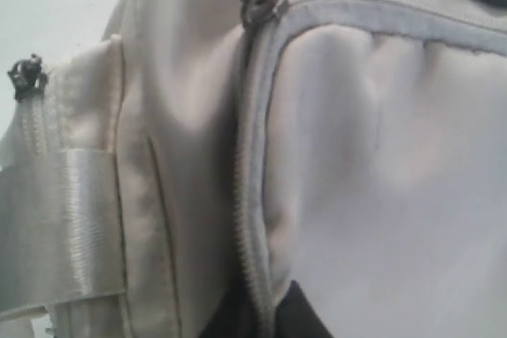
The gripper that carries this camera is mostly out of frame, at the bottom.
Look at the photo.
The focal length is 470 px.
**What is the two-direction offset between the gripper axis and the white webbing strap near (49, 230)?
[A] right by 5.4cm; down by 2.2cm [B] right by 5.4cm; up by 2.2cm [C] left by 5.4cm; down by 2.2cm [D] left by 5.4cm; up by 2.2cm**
D

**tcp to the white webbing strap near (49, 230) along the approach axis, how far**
0.9cm

